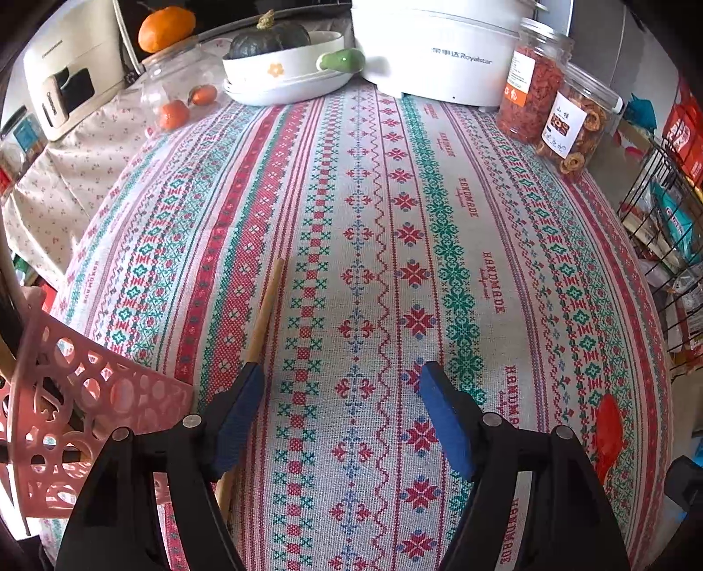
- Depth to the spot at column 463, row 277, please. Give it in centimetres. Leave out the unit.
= 14.3
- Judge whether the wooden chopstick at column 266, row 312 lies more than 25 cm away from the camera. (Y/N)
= N.
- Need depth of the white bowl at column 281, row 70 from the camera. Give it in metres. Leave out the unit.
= 0.204
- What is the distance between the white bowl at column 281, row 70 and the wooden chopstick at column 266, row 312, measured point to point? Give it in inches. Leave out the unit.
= 10.1
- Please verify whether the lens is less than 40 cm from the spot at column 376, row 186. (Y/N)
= Y.
